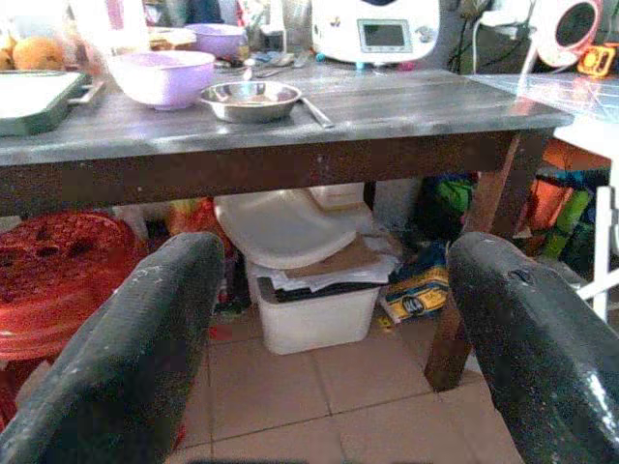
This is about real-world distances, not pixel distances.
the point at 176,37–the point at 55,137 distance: 42 centimetres
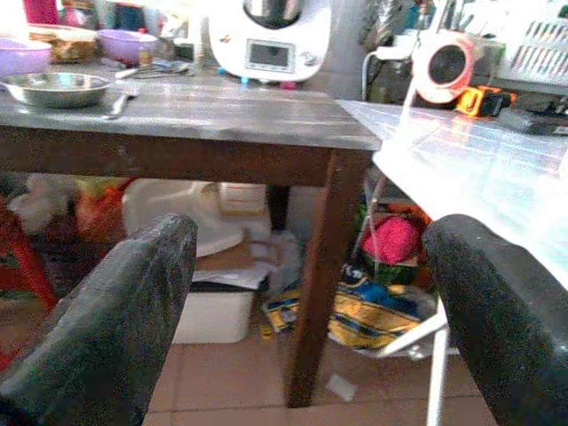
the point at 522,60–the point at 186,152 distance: 83 centimetres
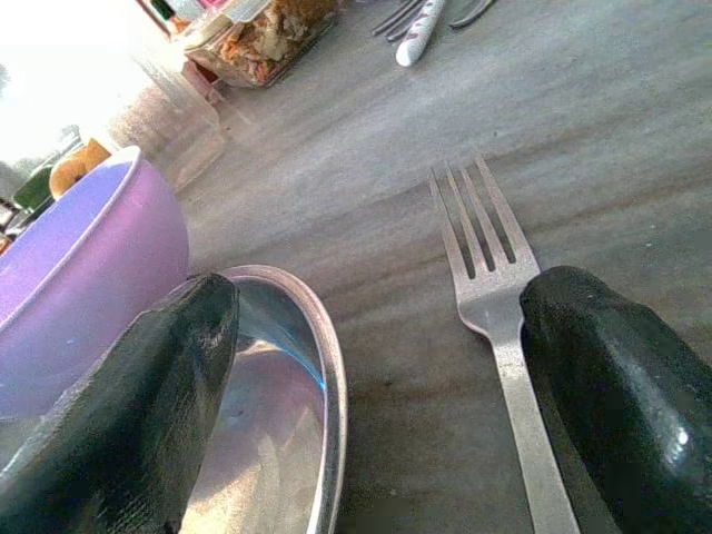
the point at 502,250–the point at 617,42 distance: 9 centimetres
